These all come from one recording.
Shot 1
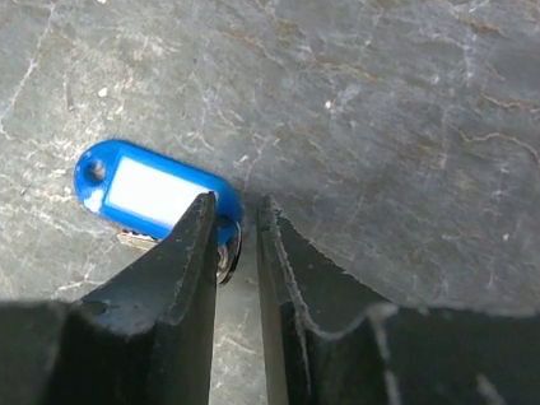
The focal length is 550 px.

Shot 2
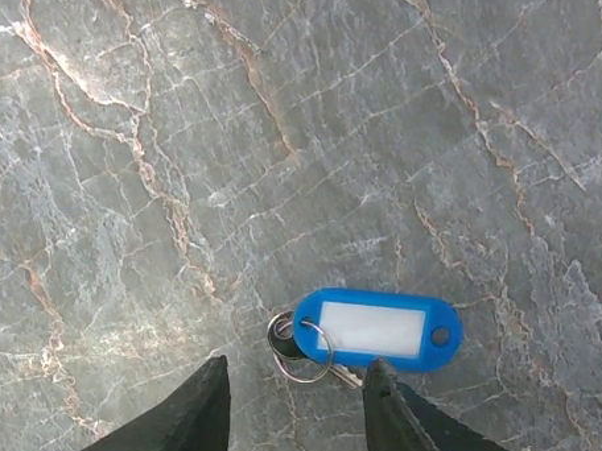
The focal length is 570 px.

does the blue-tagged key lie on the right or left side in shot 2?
right
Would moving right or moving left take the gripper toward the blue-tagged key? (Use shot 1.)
left
